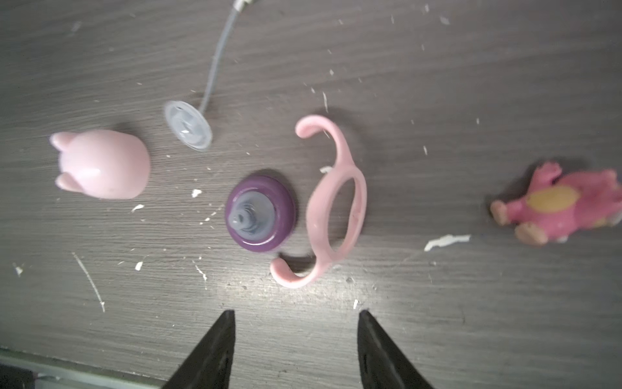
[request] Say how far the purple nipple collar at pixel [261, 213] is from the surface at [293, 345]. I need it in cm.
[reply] 12.2cm.
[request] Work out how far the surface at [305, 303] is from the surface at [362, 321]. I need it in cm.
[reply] 12.2cm.
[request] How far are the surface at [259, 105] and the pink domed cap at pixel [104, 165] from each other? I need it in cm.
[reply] 15.2cm.
